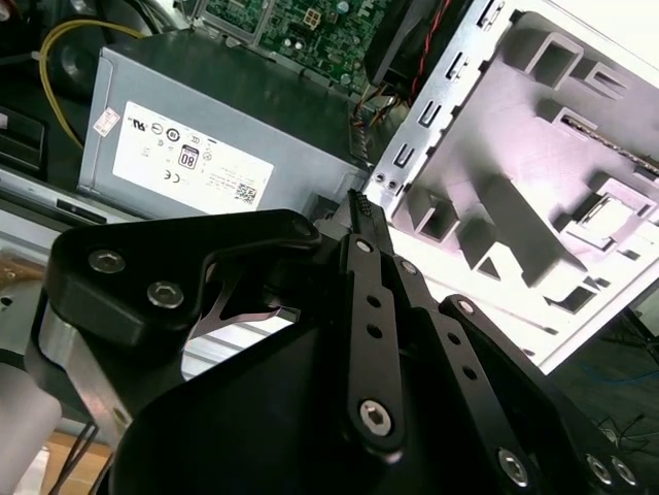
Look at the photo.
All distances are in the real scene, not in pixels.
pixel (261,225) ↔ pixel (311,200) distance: 4.4 inches
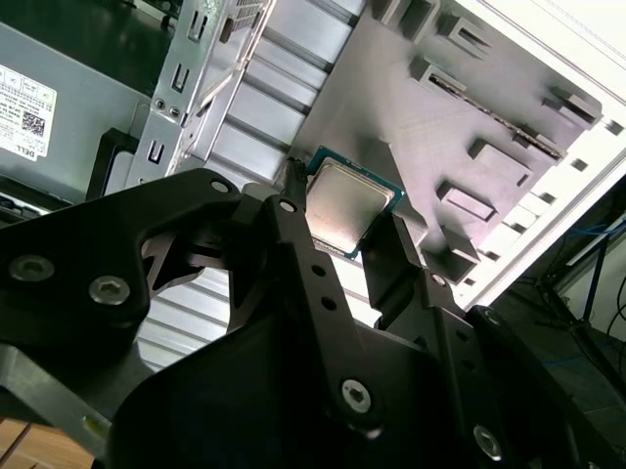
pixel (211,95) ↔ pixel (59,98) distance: 2.8 inches
